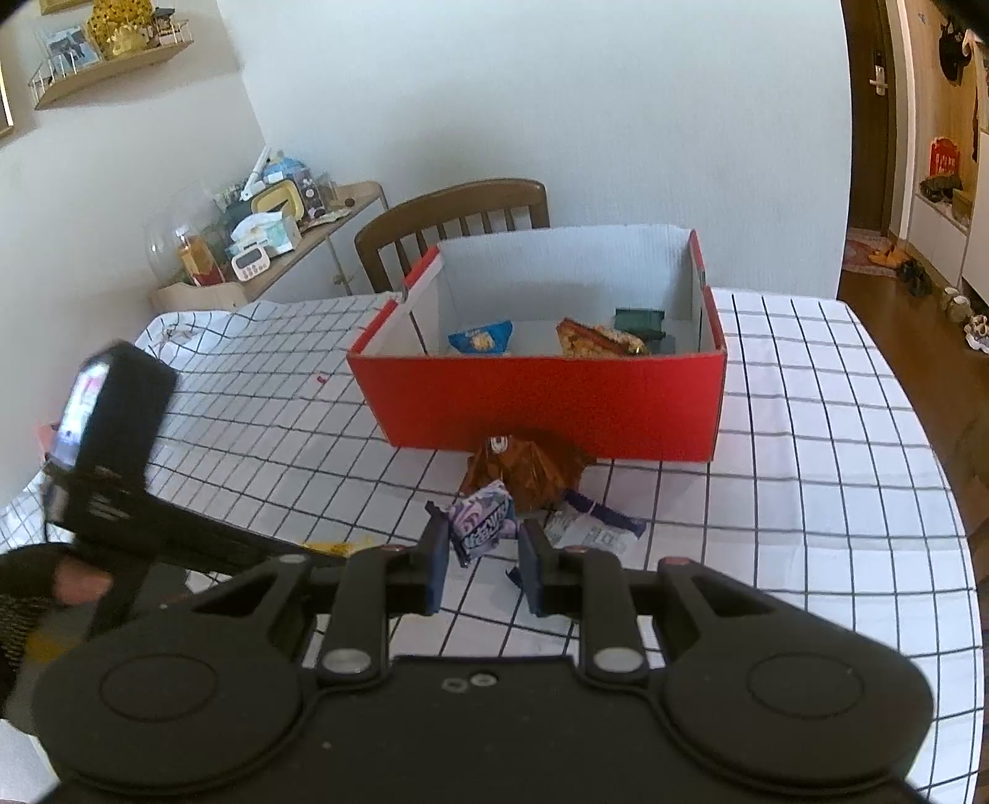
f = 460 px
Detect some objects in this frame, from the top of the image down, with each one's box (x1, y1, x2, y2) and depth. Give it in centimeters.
brown wooden chair: [355, 179, 550, 293]; 98.2 cm
red cardboard box: [347, 225, 727, 462]; 35.5 cm
white digital timer: [232, 246, 271, 281]; 85.7 cm
brown snack bag: [556, 318, 647, 357]; 36.0 cm
blue snack packet: [448, 320, 513, 354]; 46.4 cm
brown snack bag: [460, 431, 594, 513]; 31.4 cm
white blue snack packet: [506, 489, 647, 589]; 30.3 cm

